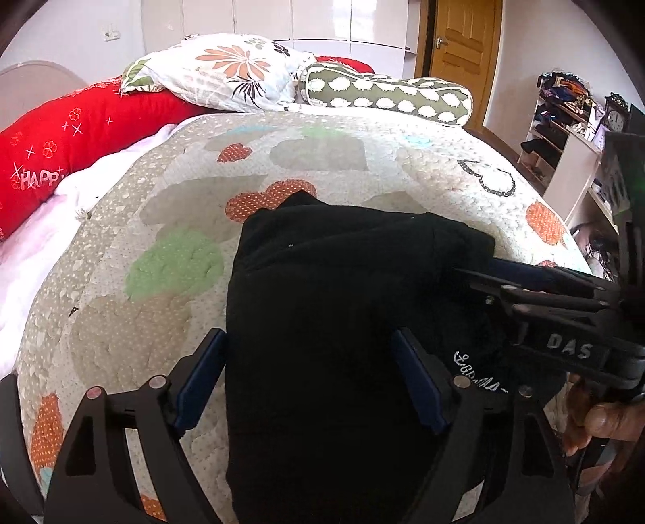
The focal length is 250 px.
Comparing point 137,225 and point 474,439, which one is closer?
point 474,439

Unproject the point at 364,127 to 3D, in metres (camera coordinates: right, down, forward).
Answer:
(0.097, -0.244, 0.389)

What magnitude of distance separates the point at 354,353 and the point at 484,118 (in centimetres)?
332.4

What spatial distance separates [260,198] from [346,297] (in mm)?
167

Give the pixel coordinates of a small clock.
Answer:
(616, 117)

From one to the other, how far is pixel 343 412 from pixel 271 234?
0.111 meters

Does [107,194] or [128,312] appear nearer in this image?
[128,312]

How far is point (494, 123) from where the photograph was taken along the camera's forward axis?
6.233ft

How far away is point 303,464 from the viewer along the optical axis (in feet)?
0.237

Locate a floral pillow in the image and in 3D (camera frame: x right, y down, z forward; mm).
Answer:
[226,73], at (-178, -404, 390)

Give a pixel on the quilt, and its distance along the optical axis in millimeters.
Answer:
[169, 202], 246 millimeters

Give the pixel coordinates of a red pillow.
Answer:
(61,157)

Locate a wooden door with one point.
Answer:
(464, 44)

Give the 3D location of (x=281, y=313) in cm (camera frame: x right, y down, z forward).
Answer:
(-1.3, 2.2, 11.1)

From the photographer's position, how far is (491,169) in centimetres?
30.0

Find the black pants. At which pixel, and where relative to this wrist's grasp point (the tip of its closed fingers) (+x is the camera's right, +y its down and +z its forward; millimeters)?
(335, 323), offset (11, -9, -24)

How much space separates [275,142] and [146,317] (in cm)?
27.5

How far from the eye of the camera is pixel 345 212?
5.91 inches

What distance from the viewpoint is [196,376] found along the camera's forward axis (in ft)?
0.248

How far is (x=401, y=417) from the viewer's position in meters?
0.085

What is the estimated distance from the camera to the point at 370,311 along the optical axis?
11.0 cm

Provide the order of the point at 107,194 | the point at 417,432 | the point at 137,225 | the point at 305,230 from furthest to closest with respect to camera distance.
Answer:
1. the point at 107,194
2. the point at 137,225
3. the point at 305,230
4. the point at 417,432

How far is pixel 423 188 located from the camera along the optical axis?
25.9 centimetres
